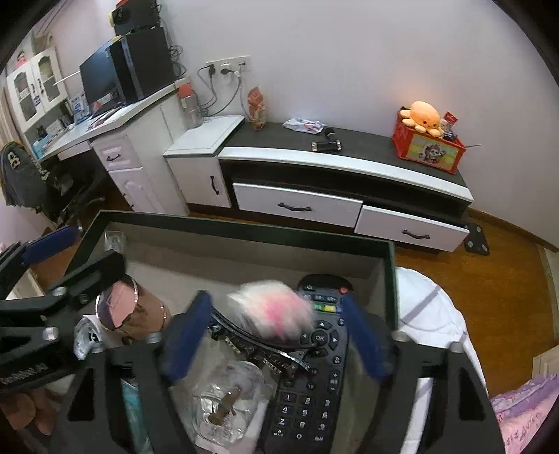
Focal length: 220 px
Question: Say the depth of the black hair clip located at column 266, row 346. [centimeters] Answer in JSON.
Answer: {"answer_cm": 13}

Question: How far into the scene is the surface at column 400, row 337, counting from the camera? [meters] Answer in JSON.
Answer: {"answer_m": 0.07}

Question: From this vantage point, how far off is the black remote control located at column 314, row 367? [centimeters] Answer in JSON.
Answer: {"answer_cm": 12}

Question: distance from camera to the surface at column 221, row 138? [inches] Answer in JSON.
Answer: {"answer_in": 36}

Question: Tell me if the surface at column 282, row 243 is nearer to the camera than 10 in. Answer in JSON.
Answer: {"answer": true}

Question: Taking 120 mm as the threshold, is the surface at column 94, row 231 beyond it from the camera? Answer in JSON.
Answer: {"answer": true}

